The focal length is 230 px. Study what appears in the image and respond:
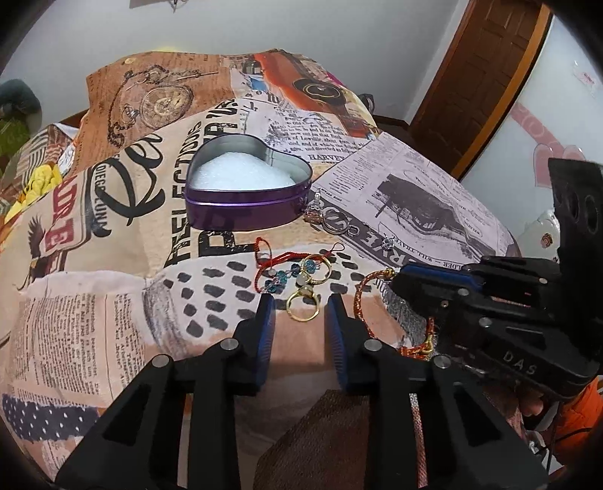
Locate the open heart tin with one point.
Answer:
(247, 189)

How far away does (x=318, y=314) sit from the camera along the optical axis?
0.408 ft

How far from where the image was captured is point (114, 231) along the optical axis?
0.514 ft

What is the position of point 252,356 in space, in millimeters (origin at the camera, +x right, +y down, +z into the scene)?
(-18, 40, 74)

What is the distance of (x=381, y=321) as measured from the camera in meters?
0.123

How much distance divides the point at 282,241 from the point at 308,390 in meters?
0.102

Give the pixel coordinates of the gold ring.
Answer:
[302,307]

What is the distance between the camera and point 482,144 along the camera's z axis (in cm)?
81.7

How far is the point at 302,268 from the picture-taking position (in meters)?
0.147

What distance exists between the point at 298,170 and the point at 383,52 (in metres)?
1.805

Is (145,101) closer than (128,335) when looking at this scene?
No

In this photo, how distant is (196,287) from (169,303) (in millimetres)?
20

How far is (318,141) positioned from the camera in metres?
0.273

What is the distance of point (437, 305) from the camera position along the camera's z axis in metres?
0.114

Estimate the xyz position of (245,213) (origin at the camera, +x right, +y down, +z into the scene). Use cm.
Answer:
(-3.9, -2.0, 15.4)

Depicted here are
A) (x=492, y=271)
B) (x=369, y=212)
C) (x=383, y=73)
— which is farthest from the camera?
(x=383, y=73)

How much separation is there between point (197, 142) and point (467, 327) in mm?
274

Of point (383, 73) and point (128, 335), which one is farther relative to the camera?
point (383, 73)

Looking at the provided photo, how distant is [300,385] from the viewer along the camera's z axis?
91 millimetres
